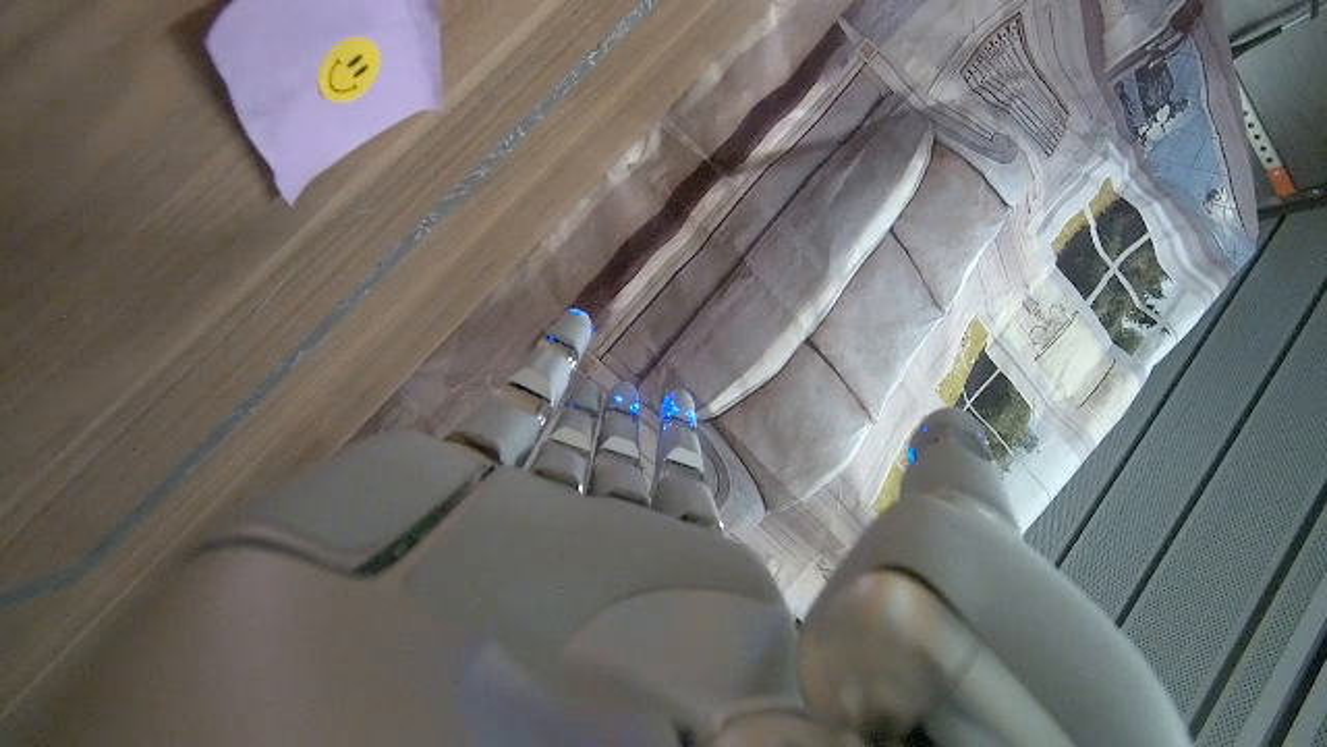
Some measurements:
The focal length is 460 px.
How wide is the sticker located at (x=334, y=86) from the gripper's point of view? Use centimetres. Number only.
1.9
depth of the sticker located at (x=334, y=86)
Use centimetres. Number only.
16.1
